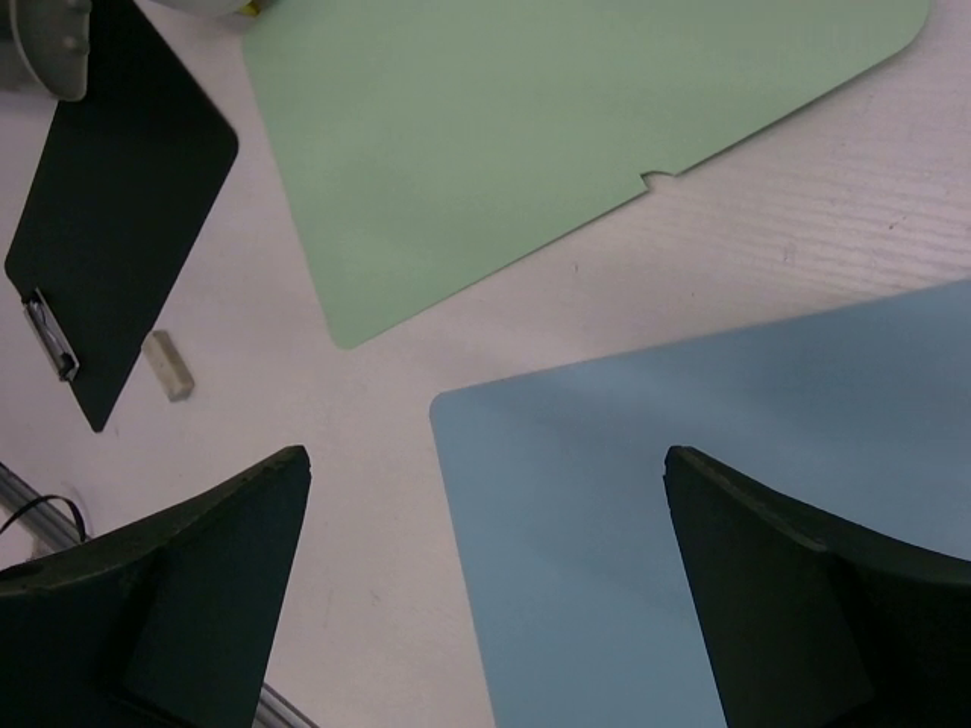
Does a rightward nudge carry the eraser away from the centre or toward the centre of the image? -> toward the centre
Answer false or true: in the wrist camera view, the gripper is to the left of the eraser. -> false
